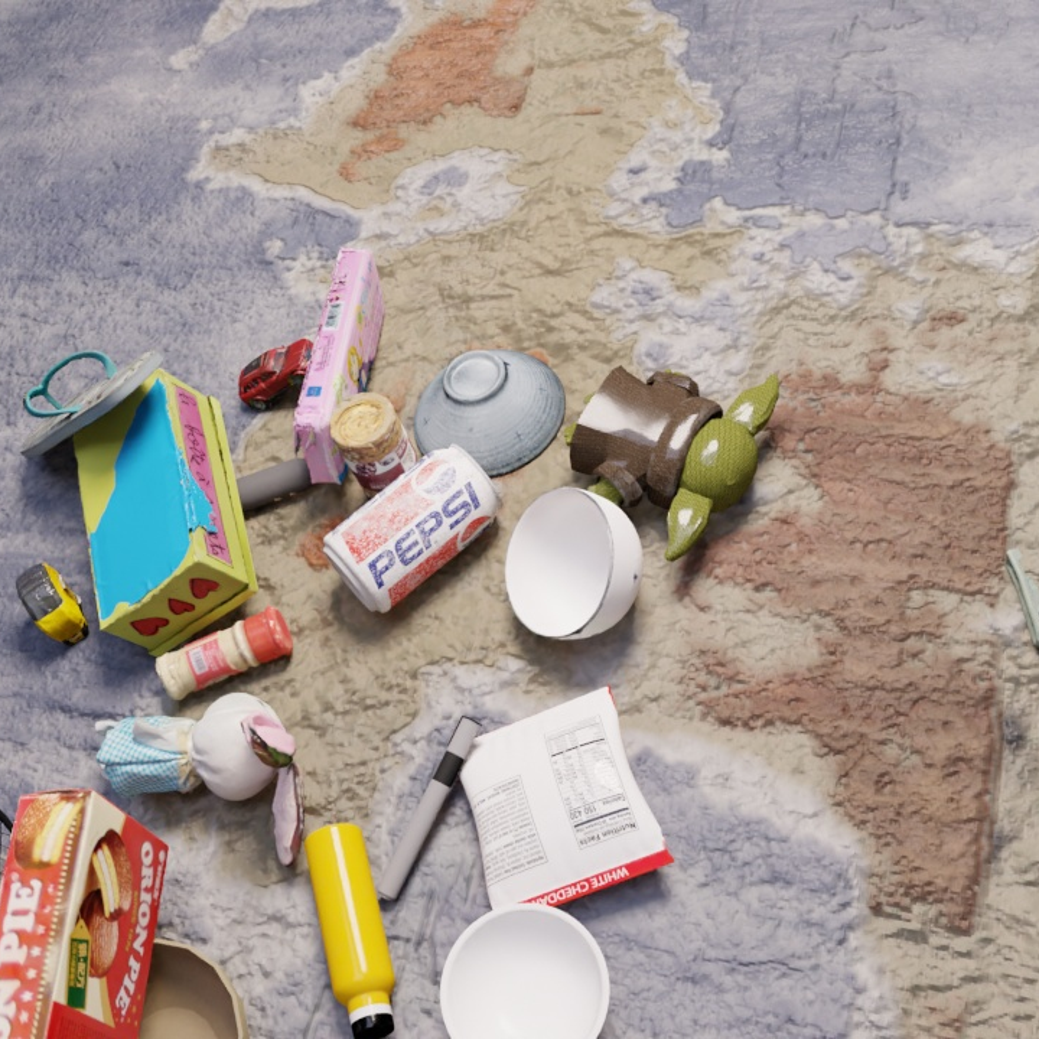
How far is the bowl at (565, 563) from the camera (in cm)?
99.7
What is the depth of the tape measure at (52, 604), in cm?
114.7
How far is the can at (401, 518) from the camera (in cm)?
106.8
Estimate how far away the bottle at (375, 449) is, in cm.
109.9
